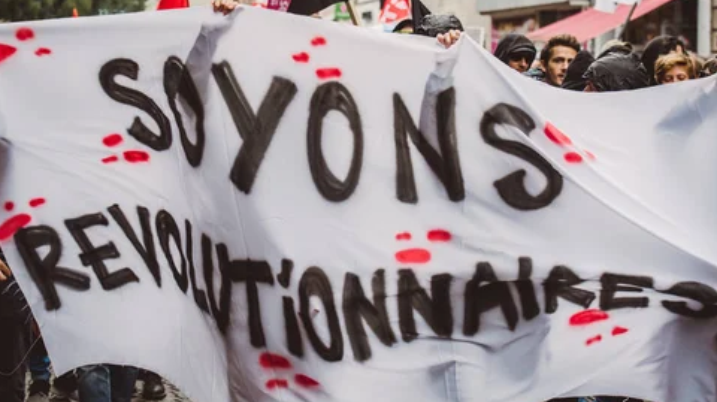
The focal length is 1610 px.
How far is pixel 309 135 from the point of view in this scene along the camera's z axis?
5.60 meters

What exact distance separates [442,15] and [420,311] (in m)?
2.01

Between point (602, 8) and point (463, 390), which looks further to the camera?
point (602, 8)

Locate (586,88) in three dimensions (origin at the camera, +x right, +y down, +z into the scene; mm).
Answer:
(1063, -523, 7542)

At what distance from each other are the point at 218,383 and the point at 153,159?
2.77ft

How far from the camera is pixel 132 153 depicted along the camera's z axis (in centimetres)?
579

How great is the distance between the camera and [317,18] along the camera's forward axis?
5.91m

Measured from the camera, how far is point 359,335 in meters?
5.50

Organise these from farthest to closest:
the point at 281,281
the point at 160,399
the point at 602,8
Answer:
the point at 602,8 → the point at 160,399 → the point at 281,281

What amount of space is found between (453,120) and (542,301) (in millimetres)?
706

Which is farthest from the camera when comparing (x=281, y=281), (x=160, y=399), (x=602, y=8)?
(x=602, y=8)

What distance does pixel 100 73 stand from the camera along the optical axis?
5827 mm

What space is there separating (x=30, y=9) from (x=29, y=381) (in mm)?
22553

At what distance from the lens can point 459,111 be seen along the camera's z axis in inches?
224

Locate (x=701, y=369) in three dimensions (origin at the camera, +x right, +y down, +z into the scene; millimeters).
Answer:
(1202, 592, 5670)

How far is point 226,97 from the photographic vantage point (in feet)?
18.6

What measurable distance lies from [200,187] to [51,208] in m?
0.58

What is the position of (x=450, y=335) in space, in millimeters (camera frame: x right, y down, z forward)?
(317, 465, 5569)

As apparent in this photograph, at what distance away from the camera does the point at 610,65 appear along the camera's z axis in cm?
731

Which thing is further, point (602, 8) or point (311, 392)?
point (602, 8)

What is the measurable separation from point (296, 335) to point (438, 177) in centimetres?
74

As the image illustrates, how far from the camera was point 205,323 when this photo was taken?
562 cm

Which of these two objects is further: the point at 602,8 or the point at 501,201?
the point at 602,8
